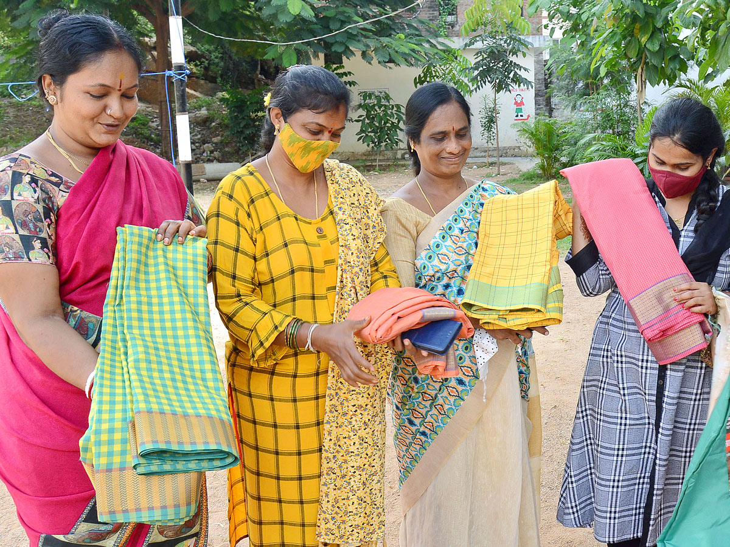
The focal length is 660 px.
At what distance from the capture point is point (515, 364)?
2.66m

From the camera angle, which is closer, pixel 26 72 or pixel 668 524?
pixel 668 524

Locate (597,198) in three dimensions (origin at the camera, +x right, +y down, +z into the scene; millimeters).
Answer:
(894, -289, 2539)

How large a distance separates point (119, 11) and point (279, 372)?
45.6 feet

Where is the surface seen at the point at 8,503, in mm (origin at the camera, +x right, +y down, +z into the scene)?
(-2148, 1388, 3986)

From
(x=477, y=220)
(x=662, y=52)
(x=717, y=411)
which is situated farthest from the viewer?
(x=662, y=52)

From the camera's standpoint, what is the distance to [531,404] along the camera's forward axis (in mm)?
2828

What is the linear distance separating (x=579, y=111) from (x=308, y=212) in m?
14.9

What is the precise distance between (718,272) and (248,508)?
1.95 m

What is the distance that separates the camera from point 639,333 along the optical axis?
2.55 m

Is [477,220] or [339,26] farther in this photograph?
[339,26]

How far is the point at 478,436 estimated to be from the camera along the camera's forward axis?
8.66 ft

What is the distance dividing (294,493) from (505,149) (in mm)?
17387

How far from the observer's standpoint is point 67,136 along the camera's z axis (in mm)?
1970

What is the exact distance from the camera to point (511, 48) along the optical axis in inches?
592

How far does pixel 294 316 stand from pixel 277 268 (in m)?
0.17

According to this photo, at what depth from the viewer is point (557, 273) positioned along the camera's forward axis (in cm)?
249

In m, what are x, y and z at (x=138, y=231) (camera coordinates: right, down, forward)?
(-0.67, -0.12, 1.95)

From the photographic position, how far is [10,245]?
1775 millimetres

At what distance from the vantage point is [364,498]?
7.72 feet

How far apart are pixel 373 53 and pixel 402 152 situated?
299 cm

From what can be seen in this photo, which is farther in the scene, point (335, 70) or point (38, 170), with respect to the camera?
point (335, 70)

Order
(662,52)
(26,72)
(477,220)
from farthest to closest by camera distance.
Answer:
(26,72)
(662,52)
(477,220)
